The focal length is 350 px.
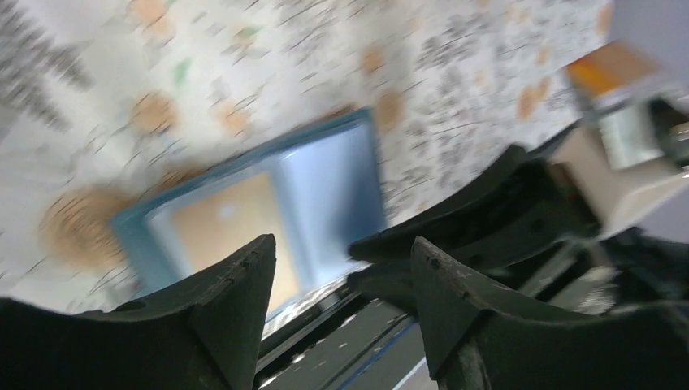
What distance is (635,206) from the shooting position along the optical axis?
0.145m

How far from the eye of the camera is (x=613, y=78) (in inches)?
5.24

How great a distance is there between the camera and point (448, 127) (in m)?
0.306

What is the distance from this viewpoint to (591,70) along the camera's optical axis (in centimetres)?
14.2

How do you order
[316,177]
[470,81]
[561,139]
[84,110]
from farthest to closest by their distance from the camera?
[561,139], [470,81], [316,177], [84,110]

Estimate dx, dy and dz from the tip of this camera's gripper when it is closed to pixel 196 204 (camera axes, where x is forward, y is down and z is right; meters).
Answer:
(0.020, -0.016, -0.071)

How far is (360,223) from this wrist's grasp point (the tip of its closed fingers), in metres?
0.095

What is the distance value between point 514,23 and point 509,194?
0.234 m

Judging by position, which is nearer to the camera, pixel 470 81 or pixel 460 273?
pixel 460 273

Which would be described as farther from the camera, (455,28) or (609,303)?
(455,28)

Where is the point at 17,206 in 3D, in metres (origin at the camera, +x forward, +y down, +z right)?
(0.136, 0.003, -0.129)

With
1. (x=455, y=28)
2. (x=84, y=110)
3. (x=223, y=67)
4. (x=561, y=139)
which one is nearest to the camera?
(x=84, y=110)

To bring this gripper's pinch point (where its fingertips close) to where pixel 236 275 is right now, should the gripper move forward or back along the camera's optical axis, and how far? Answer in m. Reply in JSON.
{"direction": "back", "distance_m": 0.052}

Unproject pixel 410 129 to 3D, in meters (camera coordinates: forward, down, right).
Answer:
(0.274, -0.054, 0.051)

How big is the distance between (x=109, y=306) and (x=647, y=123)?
0.793 ft

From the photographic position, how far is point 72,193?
0.146 meters

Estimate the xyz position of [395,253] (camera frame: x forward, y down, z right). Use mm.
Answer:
(219, 34, 31)

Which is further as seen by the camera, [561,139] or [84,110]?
[561,139]

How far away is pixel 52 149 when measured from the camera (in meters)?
0.138

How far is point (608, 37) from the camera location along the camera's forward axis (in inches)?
19.76

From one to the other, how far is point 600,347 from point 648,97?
0.124 metres

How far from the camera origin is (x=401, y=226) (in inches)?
8.46

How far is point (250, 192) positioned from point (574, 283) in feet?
0.533

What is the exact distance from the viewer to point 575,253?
0.490ft

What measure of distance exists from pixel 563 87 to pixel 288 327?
439 millimetres

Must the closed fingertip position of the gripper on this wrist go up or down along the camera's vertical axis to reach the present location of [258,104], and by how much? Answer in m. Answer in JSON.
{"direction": "up", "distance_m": 0.070}

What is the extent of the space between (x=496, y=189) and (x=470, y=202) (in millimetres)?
15
